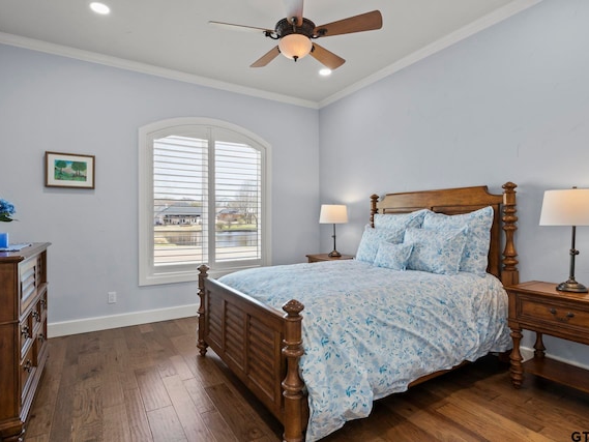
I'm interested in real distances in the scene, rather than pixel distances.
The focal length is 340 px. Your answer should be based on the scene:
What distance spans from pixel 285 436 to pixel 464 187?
2.67 m

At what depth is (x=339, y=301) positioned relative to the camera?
203 centimetres

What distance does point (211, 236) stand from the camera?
4.46 meters

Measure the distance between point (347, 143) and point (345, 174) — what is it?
0.43 metres

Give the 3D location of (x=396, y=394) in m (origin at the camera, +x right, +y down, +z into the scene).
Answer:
(0.71, 1.21, 2.39)

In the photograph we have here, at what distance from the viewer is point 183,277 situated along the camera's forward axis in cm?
426

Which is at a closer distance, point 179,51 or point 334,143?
point 179,51

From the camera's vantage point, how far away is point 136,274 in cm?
398

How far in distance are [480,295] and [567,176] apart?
3.70 ft

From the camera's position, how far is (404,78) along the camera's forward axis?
3.93m

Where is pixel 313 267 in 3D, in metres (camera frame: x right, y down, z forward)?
(0.17, 0.42, 3.13)

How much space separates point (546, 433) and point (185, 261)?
3705mm

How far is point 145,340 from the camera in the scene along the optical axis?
11.4 feet

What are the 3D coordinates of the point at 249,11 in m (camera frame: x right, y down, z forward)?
(-0.38, -1.81, 2.97)

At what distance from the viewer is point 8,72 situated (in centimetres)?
337

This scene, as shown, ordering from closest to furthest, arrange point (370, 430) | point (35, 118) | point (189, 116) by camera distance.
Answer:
1. point (370, 430)
2. point (35, 118)
3. point (189, 116)

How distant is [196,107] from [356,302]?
134 inches

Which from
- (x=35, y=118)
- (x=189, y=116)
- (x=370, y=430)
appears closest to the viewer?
(x=370, y=430)

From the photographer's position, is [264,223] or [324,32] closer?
[324,32]

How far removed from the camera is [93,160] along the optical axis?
147 inches

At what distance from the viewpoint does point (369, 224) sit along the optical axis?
442 cm

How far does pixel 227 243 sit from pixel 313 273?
2105 millimetres

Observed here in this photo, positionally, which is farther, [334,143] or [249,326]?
[334,143]
